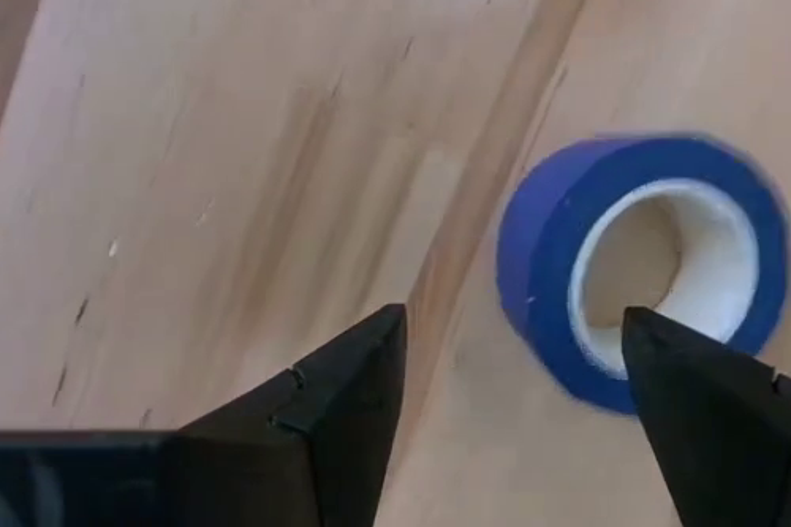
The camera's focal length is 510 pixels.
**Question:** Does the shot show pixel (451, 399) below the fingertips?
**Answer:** yes

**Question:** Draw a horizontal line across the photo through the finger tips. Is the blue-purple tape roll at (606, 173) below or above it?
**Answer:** above

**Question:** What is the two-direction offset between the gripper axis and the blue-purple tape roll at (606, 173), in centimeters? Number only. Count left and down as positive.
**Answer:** (-1.7, -3.5)

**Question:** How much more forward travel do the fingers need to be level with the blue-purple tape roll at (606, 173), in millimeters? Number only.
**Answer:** 6

